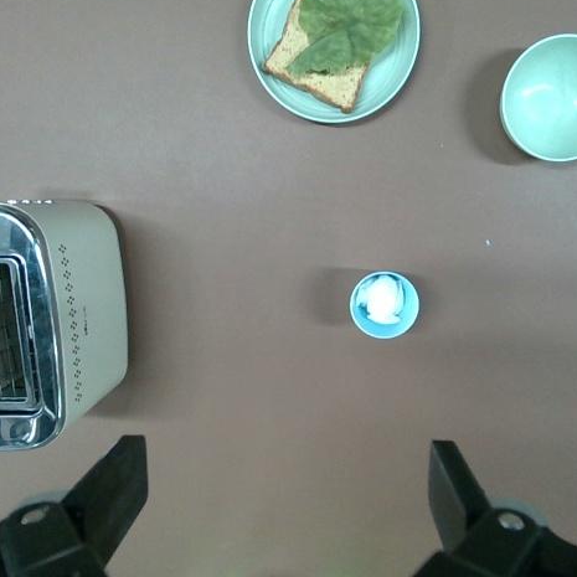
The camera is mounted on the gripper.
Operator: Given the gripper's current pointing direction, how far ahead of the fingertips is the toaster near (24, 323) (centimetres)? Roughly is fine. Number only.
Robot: 31
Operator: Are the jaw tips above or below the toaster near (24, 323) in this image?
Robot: below
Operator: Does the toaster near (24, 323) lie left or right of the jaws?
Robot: left
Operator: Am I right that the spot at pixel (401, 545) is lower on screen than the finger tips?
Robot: yes
